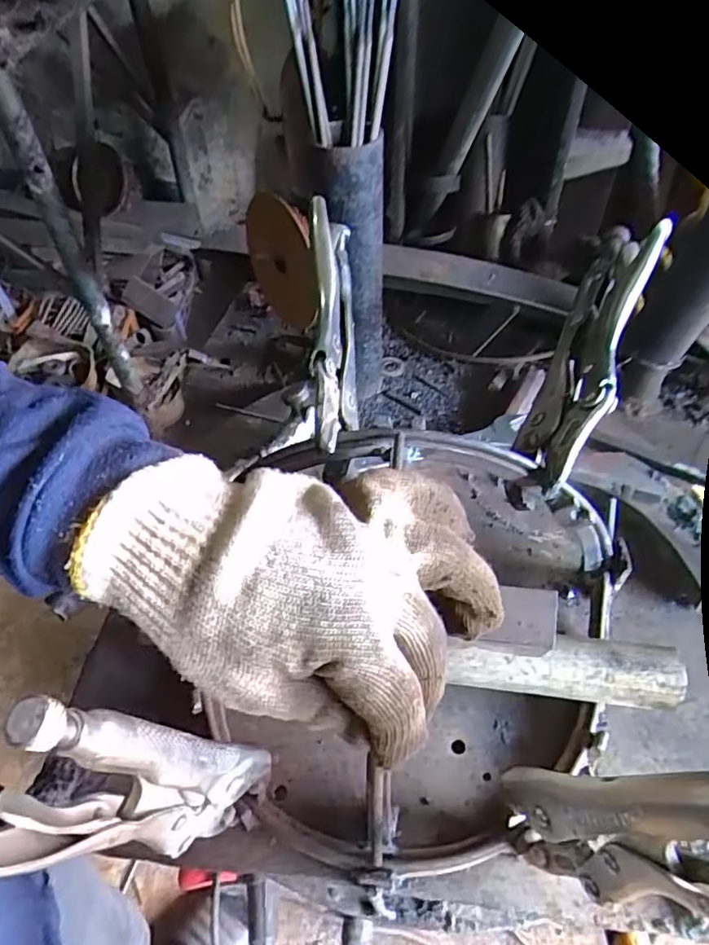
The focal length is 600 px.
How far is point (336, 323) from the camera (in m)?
0.35
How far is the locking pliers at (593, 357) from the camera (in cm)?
37.4
